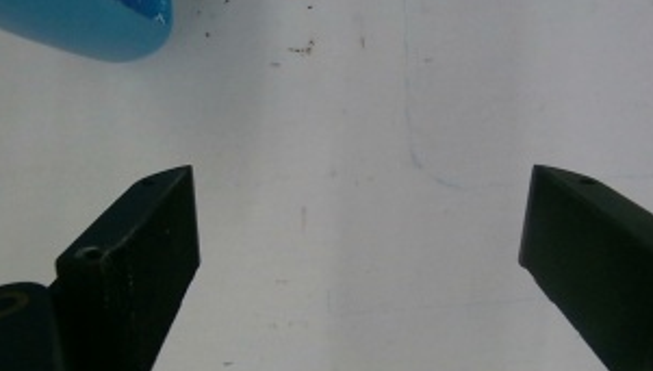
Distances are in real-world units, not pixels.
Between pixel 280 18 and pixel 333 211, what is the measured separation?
11.5 centimetres

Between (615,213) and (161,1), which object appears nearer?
(615,213)

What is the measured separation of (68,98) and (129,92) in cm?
3.4

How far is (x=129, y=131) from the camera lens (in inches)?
10.48

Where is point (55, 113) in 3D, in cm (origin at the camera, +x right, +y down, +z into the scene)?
(-15.4, -4.1, 26.2)

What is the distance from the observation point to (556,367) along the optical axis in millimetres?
304

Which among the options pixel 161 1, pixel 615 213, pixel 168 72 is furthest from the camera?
pixel 168 72

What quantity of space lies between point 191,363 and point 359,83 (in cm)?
19.5

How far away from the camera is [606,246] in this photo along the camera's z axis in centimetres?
7.9

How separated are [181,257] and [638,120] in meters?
0.30

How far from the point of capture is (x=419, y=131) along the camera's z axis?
0.914 feet

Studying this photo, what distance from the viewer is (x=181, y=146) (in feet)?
0.88

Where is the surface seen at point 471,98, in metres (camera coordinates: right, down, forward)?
(0.086, -0.051, 0.279)

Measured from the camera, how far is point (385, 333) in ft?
0.96

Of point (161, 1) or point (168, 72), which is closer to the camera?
point (161, 1)

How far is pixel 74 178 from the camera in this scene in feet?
0.88

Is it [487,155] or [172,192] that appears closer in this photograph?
[172,192]

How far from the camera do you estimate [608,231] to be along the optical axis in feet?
0.26

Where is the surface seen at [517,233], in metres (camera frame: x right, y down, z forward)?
(0.116, 0.029, 0.291)

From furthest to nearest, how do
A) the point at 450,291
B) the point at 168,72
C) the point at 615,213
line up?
the point at 450,291 > the point at 168,72 > the point at 615,213

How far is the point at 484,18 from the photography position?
273mm

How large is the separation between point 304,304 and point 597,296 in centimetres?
21.9

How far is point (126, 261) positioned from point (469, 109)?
246 mm
